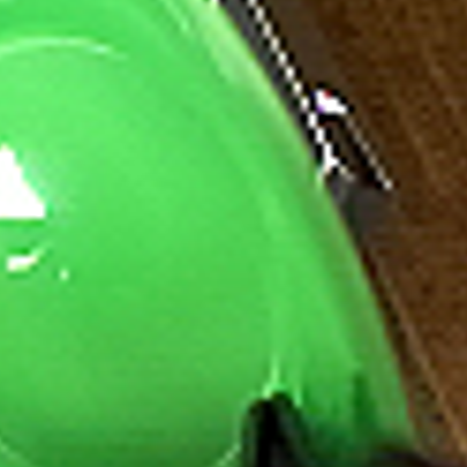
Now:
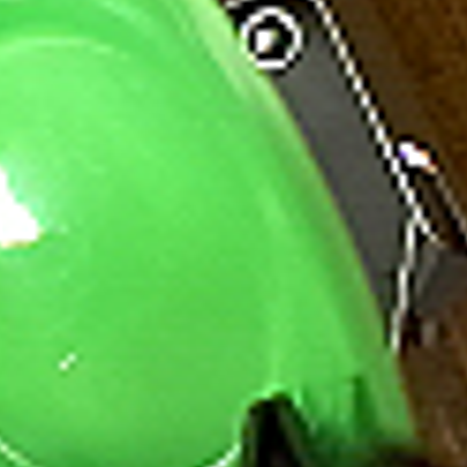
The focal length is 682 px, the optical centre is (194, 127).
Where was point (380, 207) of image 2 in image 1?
hidden
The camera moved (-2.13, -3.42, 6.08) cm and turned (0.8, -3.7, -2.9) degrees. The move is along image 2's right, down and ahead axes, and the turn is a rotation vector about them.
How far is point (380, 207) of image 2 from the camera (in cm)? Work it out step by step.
In image 1: hidden, so can't triangulate
Depth ≈ 57.2 cm
